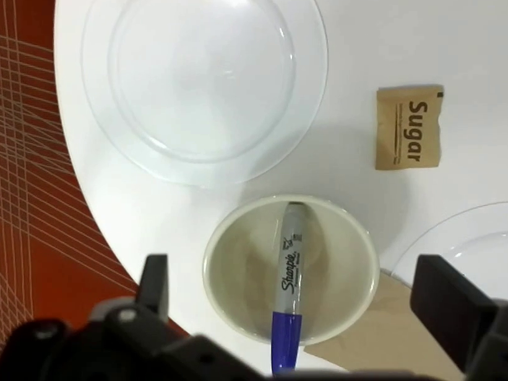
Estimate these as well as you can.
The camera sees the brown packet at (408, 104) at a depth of 337 mm.
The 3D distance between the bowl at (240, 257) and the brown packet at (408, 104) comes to 175 mm.
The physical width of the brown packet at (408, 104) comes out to 45 mm.
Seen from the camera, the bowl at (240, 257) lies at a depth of 384 mm.
